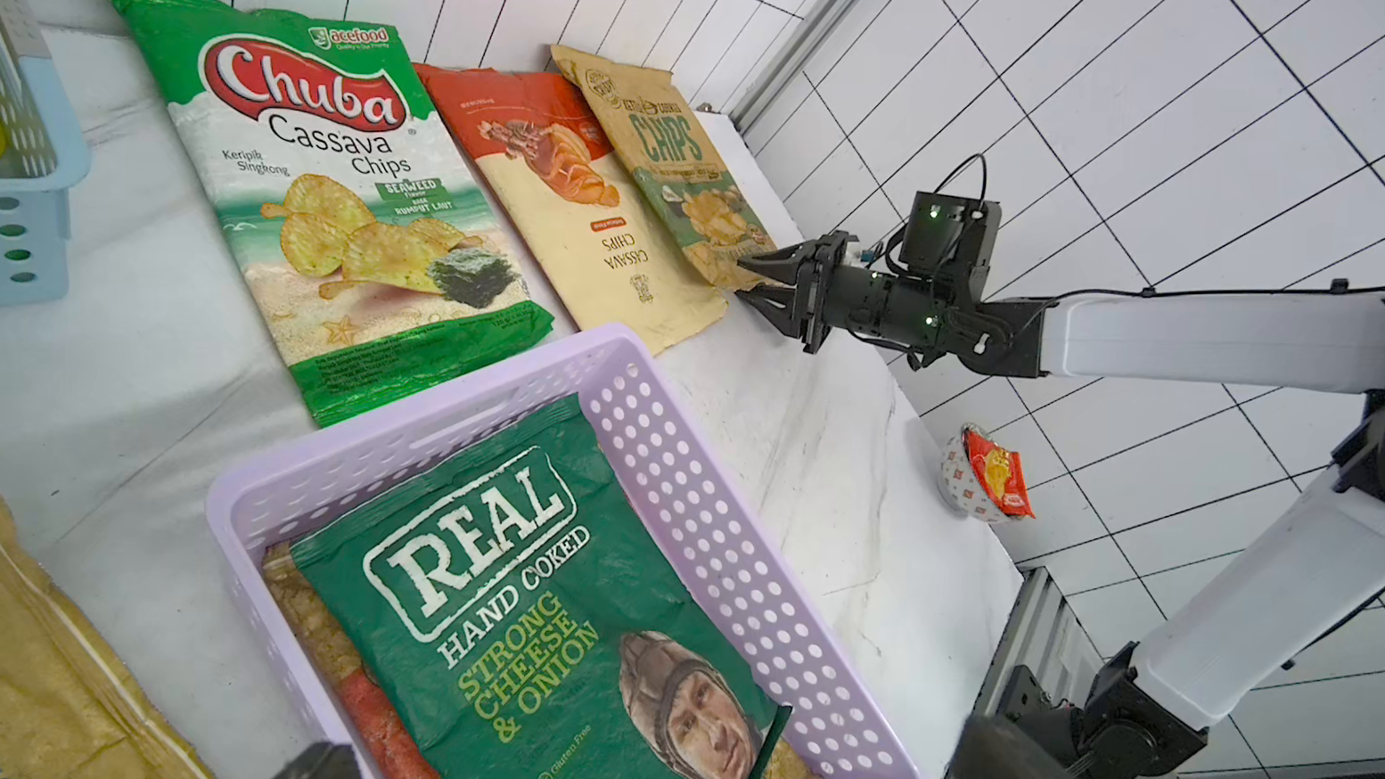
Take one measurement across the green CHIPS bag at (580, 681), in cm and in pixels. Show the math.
Physical size ≈ 16.9 cm
Edges: (443, 775), (695, 604)
Size in pixels = √((695 − 443)² + (775 − 604)²) = 305 px
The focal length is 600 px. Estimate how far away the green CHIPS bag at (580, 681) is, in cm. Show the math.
Distance = focal length × physical size / size in pixels = 600 × 16.9 / 305 = 33.2 cm
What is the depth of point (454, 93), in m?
0.488
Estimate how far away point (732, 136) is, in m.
0.816
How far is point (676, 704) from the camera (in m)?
0.328
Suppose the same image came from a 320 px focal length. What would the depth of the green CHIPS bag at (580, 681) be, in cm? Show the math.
Distance = focal length × physical size / size in pixels = 320 × 16.9 / 305 = 17.7 cm
